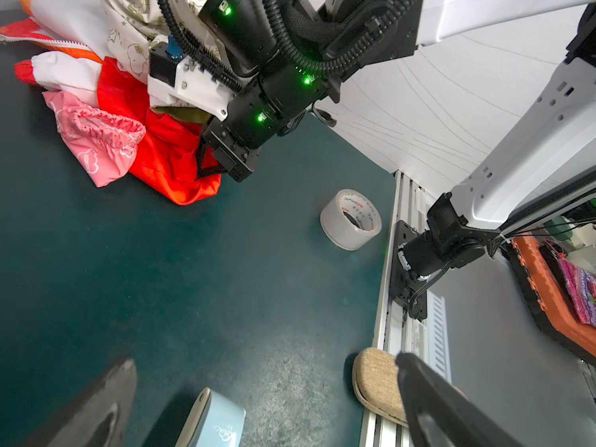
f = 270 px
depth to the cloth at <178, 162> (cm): 32
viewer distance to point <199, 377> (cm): 25
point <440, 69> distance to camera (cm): 60
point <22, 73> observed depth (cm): 29
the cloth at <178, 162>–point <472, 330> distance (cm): 59
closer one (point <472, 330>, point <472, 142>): point <472, 330>
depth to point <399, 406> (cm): 32
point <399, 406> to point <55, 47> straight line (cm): 61
